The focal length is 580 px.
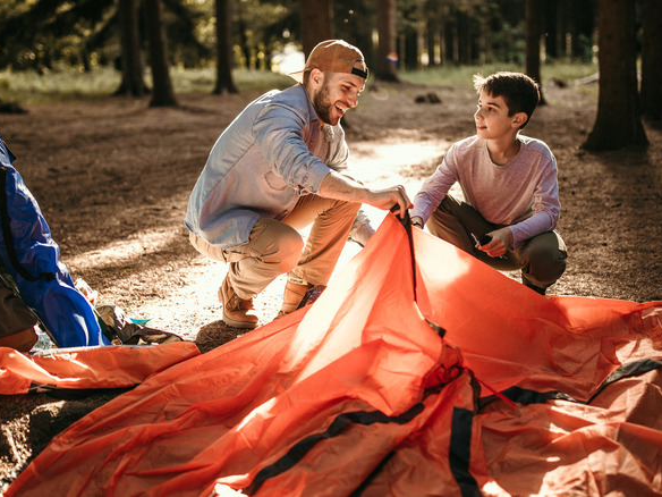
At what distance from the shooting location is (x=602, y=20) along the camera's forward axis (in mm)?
7271

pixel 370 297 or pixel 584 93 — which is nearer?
pixel 370 297

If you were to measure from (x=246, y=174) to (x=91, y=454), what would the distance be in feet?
4.94

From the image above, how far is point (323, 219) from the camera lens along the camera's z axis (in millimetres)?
3436

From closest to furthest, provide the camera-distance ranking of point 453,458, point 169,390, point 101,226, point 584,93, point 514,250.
point 453,458 → point 169,390 → point 514,250 → point 101,226 → point 584,93

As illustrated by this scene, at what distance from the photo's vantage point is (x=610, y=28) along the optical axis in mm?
7141

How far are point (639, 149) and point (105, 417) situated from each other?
7123 millimetres

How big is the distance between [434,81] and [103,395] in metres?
20.0

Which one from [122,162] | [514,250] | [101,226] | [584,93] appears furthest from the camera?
[584,93]

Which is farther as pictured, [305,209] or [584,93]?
[584,93]

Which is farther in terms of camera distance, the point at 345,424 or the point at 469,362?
the point at 469,362

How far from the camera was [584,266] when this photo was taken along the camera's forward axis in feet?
12.8

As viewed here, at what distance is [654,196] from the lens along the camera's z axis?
5.39 meters

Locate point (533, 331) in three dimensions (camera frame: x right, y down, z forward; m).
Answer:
(0.91, 0.37, 2.60)

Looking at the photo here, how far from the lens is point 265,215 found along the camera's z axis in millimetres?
3182

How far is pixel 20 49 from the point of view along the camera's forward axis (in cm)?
2205

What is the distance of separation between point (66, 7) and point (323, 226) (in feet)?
71.0

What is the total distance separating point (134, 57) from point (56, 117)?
420 cm

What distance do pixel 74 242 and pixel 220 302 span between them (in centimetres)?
207

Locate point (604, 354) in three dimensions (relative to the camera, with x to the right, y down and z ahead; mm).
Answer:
(1161, 450, 2450)

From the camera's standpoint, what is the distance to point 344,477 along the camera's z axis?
6.00 ft

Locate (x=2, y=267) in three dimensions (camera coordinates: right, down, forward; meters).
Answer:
(-1.55, 0.09, 2.80)

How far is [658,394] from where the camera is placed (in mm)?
2122
